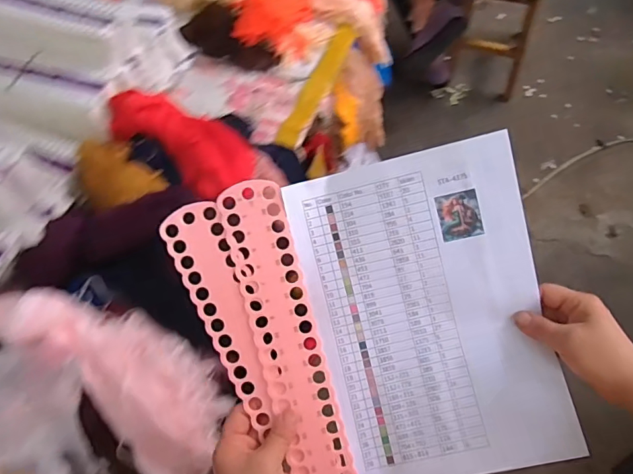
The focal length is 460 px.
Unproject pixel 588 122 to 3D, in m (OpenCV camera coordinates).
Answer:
(1.049, -0.442, 1.705)

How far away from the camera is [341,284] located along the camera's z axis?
43.4 centimetres

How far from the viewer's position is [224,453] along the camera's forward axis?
391 mm

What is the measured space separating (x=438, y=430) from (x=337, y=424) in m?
0.091

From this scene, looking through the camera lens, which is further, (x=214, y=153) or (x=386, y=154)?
(x=386, y=154)

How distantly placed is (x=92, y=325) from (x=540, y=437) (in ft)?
1.904

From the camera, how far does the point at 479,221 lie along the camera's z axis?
40.2 cm

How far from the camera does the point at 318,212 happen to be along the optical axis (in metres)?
0.431

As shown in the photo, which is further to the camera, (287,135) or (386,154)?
(386,154)

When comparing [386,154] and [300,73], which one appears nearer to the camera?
[300,73]

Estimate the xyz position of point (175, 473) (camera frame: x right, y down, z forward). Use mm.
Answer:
(-189, 319, 627)

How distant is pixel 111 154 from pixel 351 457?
0.590 meters

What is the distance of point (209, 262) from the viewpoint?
1.378 ft

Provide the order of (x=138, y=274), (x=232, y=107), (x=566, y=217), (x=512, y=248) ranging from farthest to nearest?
(x=566, y=217) > (x=232, y=107) > (x=138, y=274) > (x=512, y=248)

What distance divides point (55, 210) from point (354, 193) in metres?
0.538

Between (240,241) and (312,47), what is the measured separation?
69.2 cm

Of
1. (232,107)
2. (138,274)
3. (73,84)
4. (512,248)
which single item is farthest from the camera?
(232,107)

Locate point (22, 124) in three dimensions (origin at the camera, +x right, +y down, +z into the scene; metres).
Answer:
(-0.509, -0.195, 0.845)

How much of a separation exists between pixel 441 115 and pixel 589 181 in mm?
568

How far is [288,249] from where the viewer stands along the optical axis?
419 millimetres

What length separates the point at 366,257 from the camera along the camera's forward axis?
0.428 meters

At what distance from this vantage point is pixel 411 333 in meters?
0.425

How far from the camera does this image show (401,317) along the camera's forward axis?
42.7 cm
